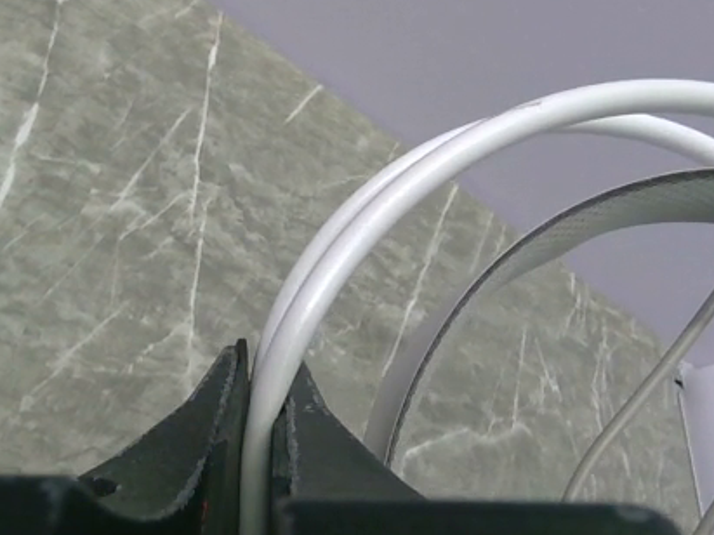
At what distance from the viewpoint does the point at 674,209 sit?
0.517ft

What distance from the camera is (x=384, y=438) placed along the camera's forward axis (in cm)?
13.7

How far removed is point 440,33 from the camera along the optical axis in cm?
49.5

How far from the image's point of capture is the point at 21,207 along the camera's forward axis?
0.321 meters

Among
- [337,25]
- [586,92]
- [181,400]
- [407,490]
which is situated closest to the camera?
[407,490]

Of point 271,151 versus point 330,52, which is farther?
point 330,52

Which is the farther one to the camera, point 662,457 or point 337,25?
point 662,457

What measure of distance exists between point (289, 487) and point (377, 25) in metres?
0.466

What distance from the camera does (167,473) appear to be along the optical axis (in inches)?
2.99

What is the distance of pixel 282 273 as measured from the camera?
1.372 ft

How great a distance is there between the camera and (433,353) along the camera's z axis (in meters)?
0.143

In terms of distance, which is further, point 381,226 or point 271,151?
point 271,151

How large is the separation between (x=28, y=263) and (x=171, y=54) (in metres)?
0.188

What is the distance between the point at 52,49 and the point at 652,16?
382 mm

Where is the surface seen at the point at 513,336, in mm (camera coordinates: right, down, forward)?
(125, 56, 560)

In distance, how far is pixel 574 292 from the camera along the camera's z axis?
2.165 feet

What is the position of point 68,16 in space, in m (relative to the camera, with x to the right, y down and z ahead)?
(-0.171, -0.149, 0.391)

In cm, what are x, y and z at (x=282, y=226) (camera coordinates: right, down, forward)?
(-4.8, -2.6, 43.6)

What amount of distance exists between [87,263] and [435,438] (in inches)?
9.72

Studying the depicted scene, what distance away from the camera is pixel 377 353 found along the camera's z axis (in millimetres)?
446

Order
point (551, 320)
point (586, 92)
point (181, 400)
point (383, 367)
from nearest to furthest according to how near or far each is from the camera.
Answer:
point (586, 92) → point (181, 400) → point (383, 367) → point (551, 320)

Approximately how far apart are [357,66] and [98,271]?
277 millimetres

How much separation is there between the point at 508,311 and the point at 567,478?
0.136 m
